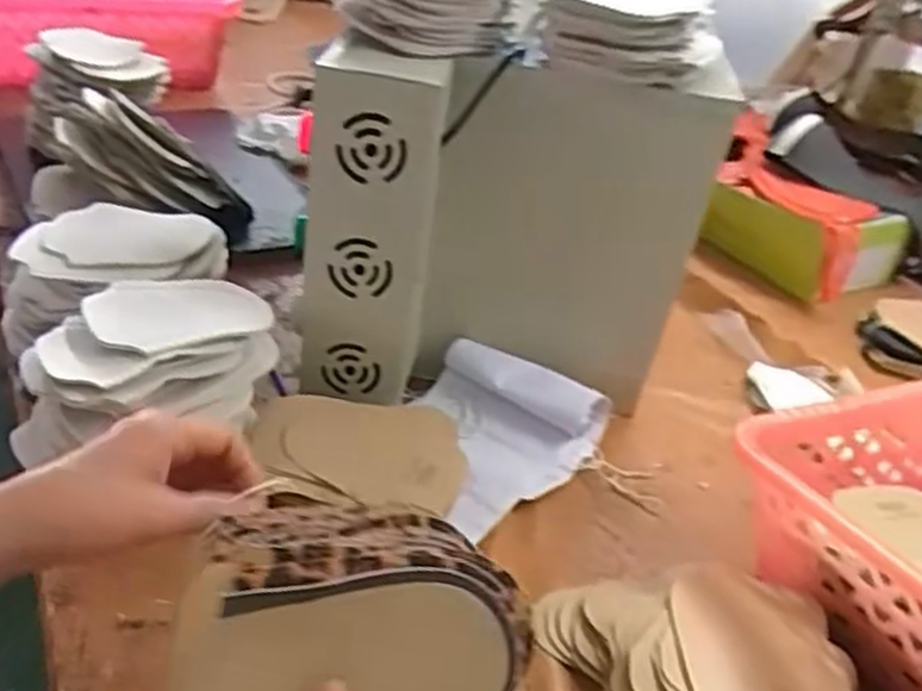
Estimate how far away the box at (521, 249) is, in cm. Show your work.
Edges: (306, 210), (706, 210)
Actual size ≈ 31.4 cm
Size in pixels = 706 - 306 = 400 px
Focal length ≈ 890 px
Distance from the camera = focal length × actual size / size in pixels = 890 × 31.4 / 400 = 69.9 cm
